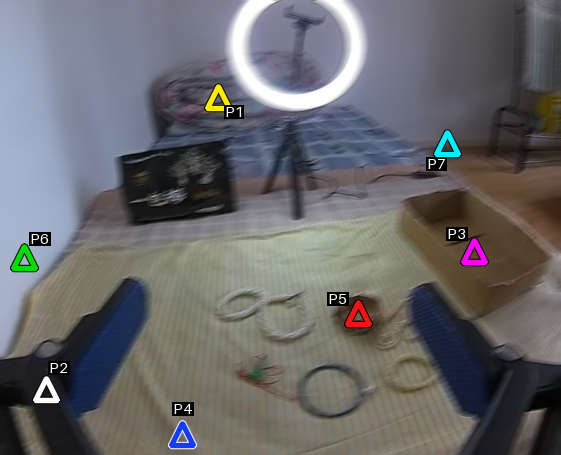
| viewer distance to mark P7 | 79.5 inches |
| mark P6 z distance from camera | 15.9 inches |
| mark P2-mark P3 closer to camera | mark P2 |
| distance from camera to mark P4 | 10.4 inches |
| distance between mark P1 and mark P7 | 65.9 inches |
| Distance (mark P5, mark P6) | 20.9 inches |
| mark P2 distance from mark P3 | 23.0 inches |
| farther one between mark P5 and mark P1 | mark P1 |
